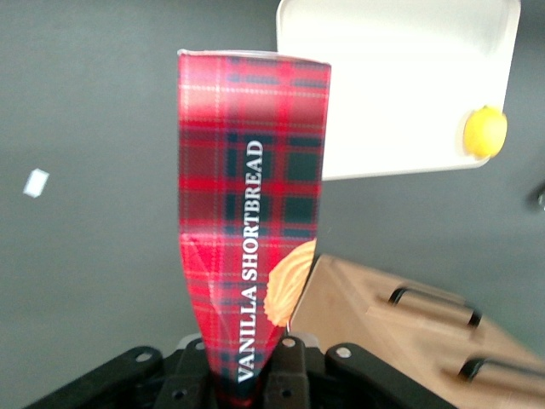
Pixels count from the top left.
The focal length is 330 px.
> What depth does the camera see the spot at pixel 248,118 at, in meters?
0.085
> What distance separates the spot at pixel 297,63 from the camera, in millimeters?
83
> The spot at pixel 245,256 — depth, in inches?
3.6
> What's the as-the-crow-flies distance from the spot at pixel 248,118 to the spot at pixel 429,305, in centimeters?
51.8
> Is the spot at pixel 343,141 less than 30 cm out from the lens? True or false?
False.
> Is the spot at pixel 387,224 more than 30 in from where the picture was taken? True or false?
False.
